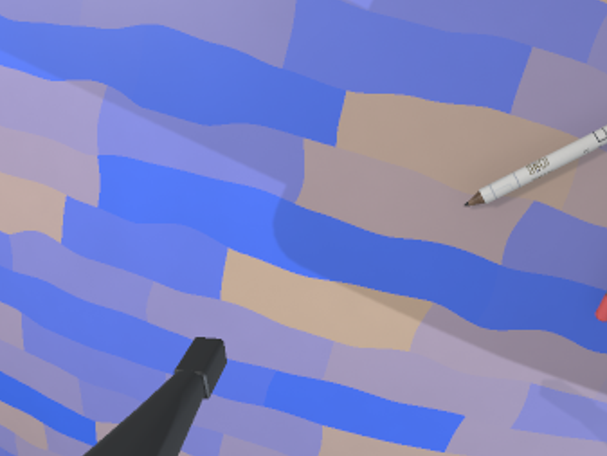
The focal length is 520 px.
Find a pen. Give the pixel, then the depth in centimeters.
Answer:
(568,154), 20.0 centimeters

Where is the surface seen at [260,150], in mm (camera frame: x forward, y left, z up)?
(238, 20, 35)

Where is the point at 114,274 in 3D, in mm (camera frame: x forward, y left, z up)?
(281, 107, -26)

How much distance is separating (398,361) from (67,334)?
0.672 ft

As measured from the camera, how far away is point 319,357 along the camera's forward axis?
10.64 inches

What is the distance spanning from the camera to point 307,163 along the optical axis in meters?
0.23

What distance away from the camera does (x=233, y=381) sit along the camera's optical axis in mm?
289

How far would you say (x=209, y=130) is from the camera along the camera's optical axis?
24.0cm

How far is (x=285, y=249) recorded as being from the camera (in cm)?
25.2

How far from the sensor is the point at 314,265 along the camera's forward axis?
0.25 m

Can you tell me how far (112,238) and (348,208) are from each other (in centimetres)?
13.0

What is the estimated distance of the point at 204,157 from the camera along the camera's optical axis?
0.804 ft

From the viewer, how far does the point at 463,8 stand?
19.6cm
